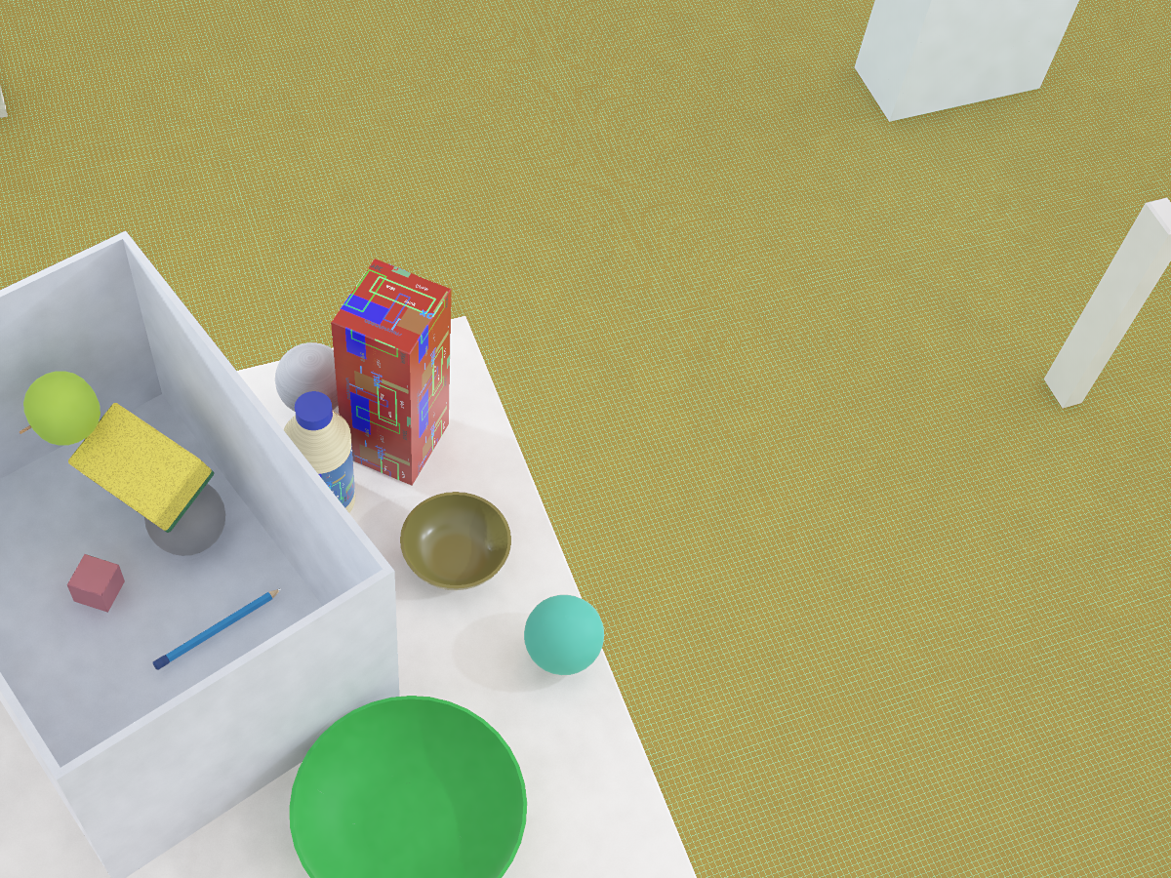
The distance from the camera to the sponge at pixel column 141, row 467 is 1.2 meters.
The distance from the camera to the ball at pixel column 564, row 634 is 1.2 meters.
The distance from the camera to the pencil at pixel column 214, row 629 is 1.3 meters.
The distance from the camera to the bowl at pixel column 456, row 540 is 1.3 meters.
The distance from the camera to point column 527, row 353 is 2.6 meters.
